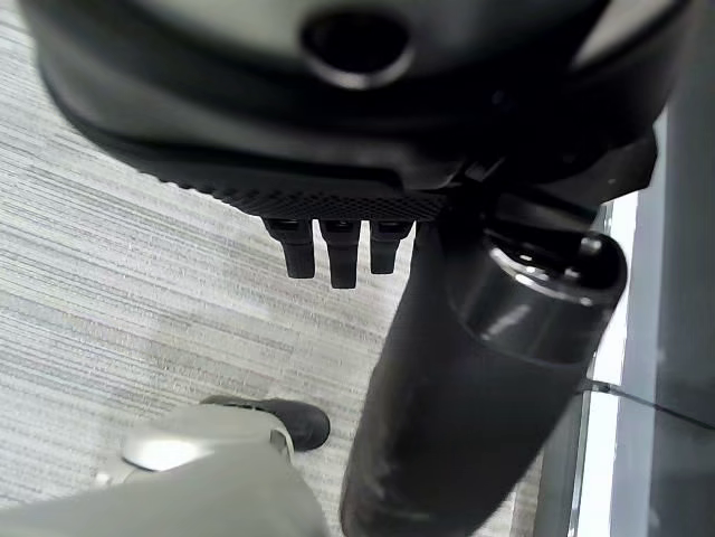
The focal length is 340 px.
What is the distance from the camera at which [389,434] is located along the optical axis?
95 millimetres

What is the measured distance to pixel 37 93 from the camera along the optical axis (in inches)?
20.64

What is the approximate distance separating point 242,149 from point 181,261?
21.06 inches

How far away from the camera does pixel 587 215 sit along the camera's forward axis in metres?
0.071

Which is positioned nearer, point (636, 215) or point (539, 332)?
point (539, 332)

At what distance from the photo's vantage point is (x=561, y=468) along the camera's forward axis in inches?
20.99

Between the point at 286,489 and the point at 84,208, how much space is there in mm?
539

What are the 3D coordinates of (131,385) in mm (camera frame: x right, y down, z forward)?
(-337, 144, 469)

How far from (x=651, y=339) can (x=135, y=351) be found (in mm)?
764

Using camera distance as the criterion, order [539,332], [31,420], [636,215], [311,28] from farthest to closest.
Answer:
[636,215], [31,420], [539,332], [311,28]

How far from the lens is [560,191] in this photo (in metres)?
0.069

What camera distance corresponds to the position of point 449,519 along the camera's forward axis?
9.4cm

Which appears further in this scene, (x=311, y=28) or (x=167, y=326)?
(x=167, y=326)

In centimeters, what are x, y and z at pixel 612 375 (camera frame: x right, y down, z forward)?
(34.6, 13.6, 49.4)

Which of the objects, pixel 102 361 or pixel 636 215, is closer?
pixel 102 361

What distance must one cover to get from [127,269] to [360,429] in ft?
1.745

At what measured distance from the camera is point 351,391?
54.6 cm

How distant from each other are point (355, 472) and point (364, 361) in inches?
17.99

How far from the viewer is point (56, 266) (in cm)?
47.6

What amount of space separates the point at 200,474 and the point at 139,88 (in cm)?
17.8

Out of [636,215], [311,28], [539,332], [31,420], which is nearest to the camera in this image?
[311,28]

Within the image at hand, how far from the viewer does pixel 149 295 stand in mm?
500

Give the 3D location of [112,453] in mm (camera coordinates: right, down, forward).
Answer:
(-348, 228, 448)
